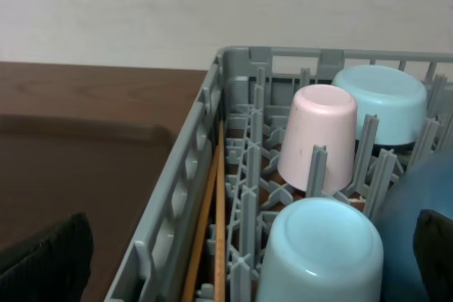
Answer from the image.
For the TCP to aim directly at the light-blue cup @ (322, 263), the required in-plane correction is 4 cm right and 5 cm down.
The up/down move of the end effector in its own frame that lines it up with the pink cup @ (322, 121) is 5 cm down.
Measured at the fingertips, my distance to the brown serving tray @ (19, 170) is 38 cm.
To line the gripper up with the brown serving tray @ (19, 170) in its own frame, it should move 26 cm left and 14 cm down.
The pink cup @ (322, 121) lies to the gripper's right.
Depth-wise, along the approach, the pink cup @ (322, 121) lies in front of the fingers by 19 cm.
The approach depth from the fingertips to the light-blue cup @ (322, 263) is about 4 cm.
